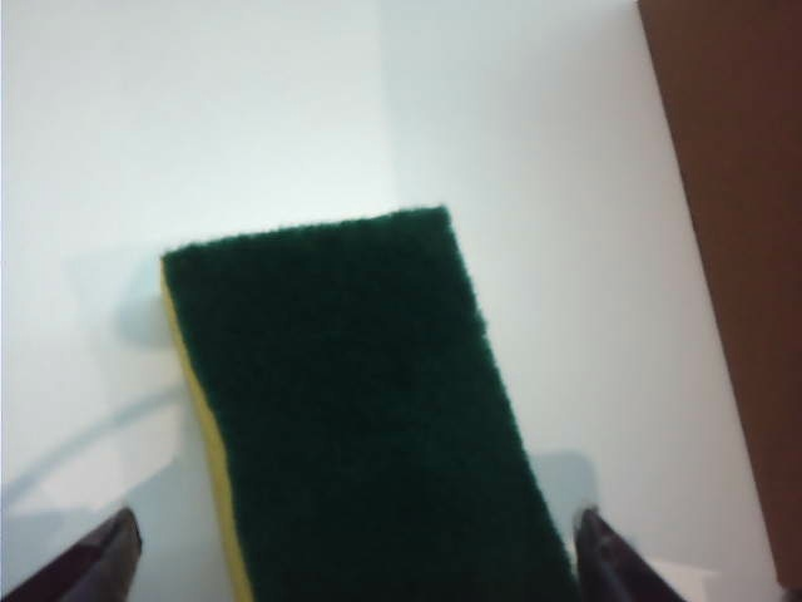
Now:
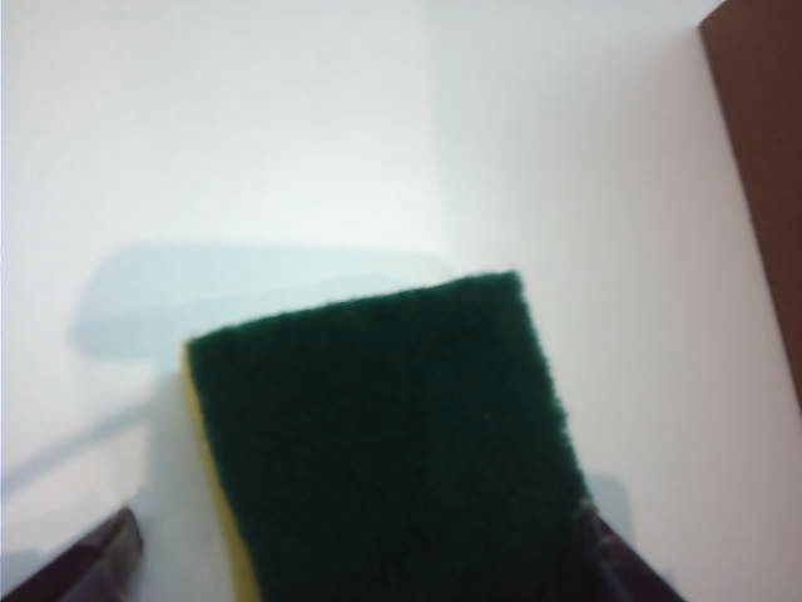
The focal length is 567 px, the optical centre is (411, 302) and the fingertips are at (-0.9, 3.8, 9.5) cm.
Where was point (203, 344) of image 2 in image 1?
[175, 257]
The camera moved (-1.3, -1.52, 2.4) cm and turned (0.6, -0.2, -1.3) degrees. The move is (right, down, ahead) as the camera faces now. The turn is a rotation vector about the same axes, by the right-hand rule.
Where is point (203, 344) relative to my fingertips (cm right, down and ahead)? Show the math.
Same point in image 1: (175, 257)
Lens distortion: small
With the camera's turn undone = (175, 257) rotated by (-0.6, 0.2, 1.3) degrees = (179, 258)
Disparity in y = 258 - 344 = -86 px
Pixels from centre = 258 - 302 = -44 px
Depth = (focal length * move down - pixels from centre * move ahead) / disparity = (567 * (-1.52) - (-44) * 2.4) / (-86) = (-861.84 - (-105.6)) / (-86) = -756.24 / (-86) = 8.8 cm
Right of the camera = (x - centre x) * depth / focal length = (203 - 411) * 8.8 / 567 = -3.2 cm
Down from the camera = (y - centre y) * depth / focal length = (344 - 302) * 8.8 / 567 = 0.7 cm
From the fingertips = (right, down, depth) - fingertips = (-3.2, 0.7, 8.8) - (-0.9, 3.8, 9.5) = (-2.3, -3.1, -0.7) cm
Is that point where the fingertips would close? no
